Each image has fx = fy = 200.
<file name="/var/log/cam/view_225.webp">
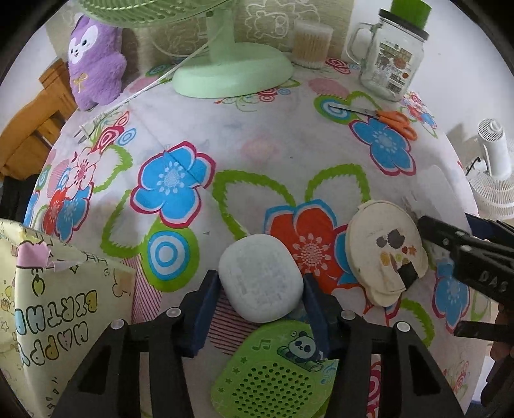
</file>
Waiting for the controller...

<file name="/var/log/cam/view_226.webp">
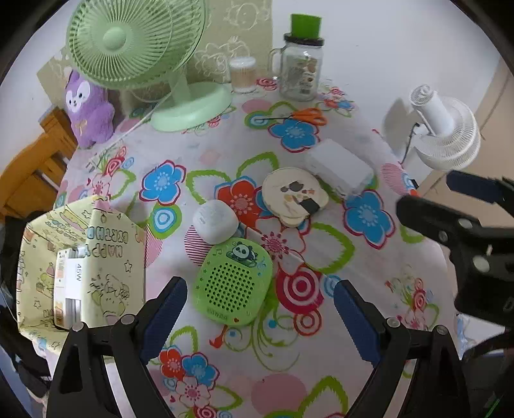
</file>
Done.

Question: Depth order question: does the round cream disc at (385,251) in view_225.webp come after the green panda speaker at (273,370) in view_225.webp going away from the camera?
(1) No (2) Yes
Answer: (2) Yes

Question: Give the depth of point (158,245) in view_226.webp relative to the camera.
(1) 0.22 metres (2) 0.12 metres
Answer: (1) 0.22 metres

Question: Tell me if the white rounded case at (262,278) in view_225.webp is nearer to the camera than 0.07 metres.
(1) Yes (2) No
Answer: (2) No

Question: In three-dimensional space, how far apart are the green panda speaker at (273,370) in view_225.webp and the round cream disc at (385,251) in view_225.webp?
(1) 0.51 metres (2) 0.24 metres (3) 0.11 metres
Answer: (3) 0.11 metres

